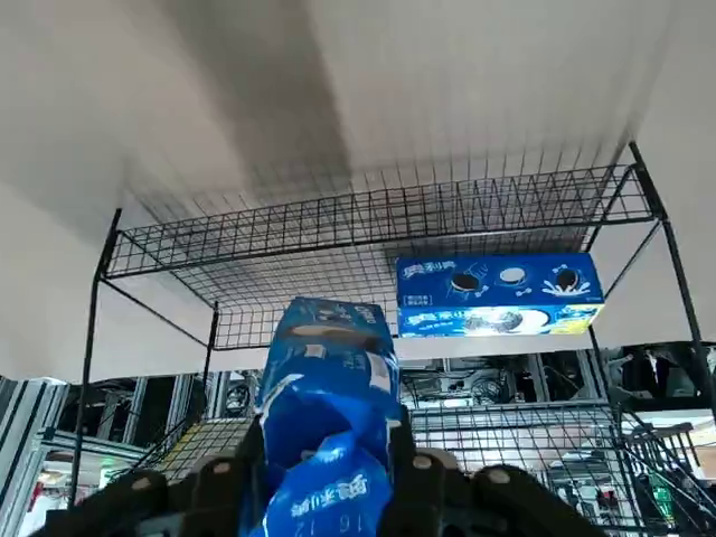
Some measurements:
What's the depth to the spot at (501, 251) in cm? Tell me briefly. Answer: 39.6 centimeters or so.
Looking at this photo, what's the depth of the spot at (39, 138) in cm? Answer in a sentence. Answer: The camera is 29.0 centimeters from the spot at (39, 138).
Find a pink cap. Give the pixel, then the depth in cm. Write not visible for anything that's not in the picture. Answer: not visible
